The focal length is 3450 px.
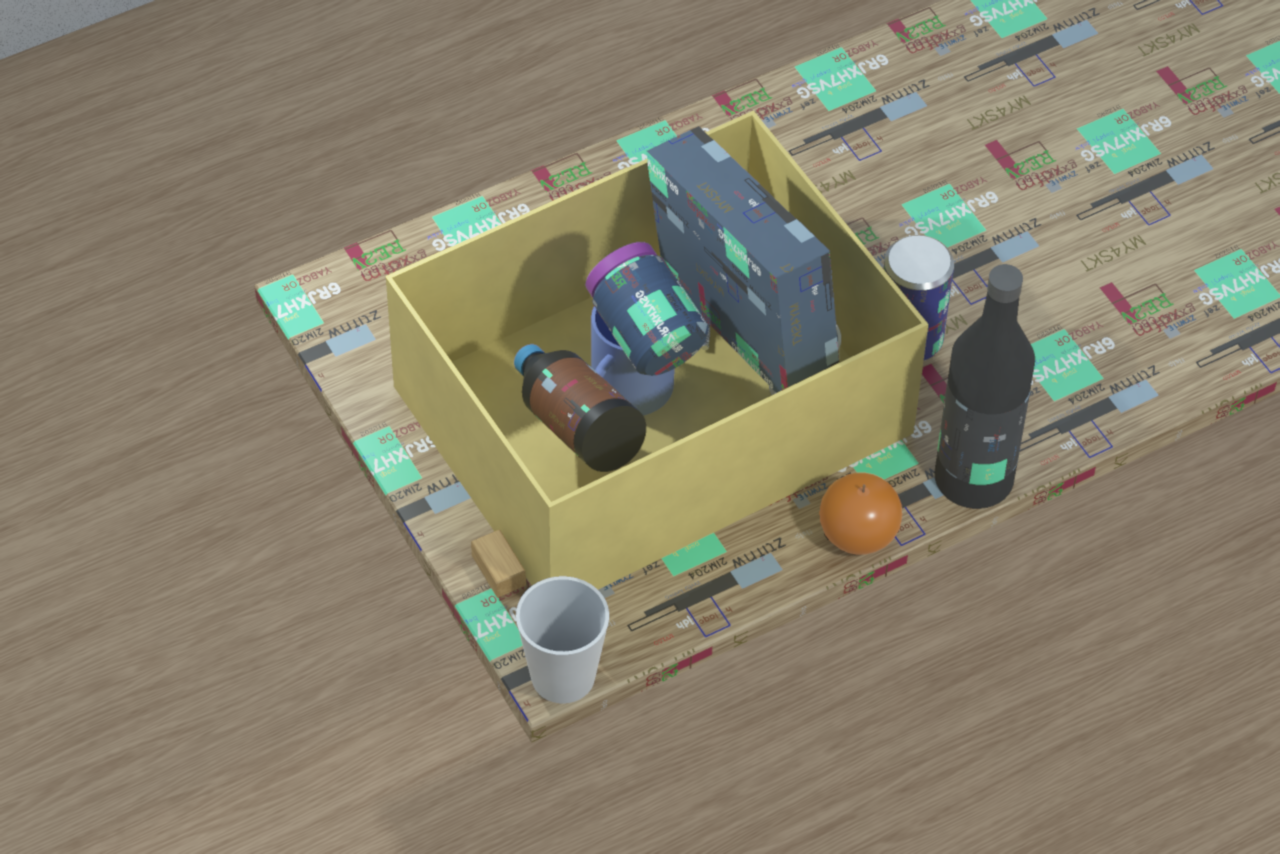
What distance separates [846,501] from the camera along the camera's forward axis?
315.8 cm

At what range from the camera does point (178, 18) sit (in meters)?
4.785

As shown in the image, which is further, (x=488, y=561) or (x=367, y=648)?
(x=367, y=648)

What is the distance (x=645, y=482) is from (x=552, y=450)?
205mm

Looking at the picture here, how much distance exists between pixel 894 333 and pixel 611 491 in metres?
0.337

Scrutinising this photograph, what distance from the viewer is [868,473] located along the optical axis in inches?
125.52

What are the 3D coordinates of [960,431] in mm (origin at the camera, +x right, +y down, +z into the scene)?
(293, 4, 3152)

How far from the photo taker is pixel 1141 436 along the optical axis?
3.289 meters

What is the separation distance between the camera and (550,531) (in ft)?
10.025

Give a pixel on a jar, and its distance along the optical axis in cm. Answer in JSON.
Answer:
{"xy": [646, 309], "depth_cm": 314.2}

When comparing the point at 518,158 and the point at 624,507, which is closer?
the point at 624,507

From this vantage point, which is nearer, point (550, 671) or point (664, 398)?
point (550, 671)

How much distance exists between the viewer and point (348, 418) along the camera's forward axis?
3289 mm

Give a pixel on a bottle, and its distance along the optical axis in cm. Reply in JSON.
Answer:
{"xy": [986, 400], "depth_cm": 310.0}

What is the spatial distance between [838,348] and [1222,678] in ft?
3.698

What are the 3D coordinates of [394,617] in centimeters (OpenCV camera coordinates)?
(-30.0, 23.3, 420.9)

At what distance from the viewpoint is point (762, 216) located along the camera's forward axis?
3.132 meters

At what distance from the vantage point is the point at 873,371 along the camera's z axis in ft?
10.362

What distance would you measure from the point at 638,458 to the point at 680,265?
0.615 ft
